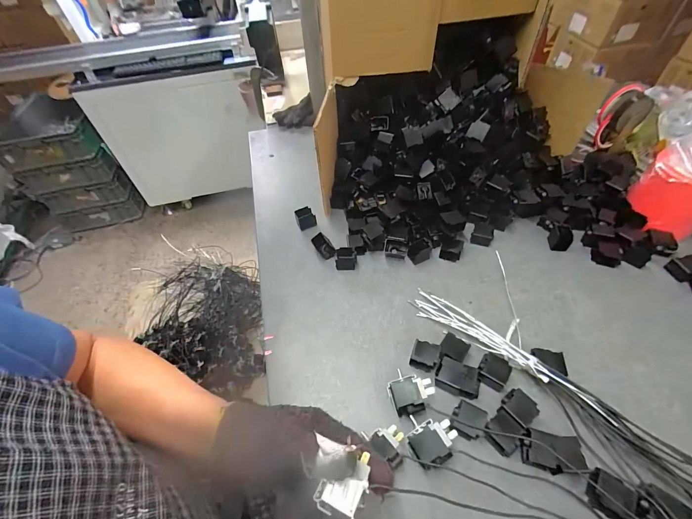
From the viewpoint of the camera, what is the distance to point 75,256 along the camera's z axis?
1.880 meters

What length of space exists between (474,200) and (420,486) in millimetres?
515

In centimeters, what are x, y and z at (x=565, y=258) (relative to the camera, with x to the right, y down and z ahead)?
(41.5, -0.2, 60.5)

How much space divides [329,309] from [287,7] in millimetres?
1782

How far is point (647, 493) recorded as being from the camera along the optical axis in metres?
0.355

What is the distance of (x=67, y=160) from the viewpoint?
1.634 meters

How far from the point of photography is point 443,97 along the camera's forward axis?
68.4 cm

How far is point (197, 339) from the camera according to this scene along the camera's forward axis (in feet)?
3.742

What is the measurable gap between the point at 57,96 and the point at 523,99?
8.618 feet

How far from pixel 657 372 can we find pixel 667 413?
0.191ft

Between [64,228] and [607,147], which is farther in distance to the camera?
[64,228]

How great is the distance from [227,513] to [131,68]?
1.796 meters

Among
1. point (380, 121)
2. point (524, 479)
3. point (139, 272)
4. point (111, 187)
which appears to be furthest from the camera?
point (111, 187)

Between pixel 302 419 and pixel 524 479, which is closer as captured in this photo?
pixel 302 419

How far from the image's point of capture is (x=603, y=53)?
201.6 centimetres

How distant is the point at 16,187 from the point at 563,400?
293.6 centimetres

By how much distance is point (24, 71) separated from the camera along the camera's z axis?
5.257 feet

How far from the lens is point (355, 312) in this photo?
554 millimetres

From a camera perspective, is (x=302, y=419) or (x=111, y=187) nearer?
(x=302, y=419)

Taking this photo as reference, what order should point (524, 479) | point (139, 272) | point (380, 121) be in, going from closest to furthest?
point (524, 479) → point (380, 121) → point (139, 272)

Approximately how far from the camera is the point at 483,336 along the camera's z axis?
48.0 cm

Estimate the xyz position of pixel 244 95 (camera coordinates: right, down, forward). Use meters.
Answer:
(-0.472, -0.764, 1.488)

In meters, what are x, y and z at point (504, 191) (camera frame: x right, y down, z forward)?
(0.322, -0.138, 0.650)
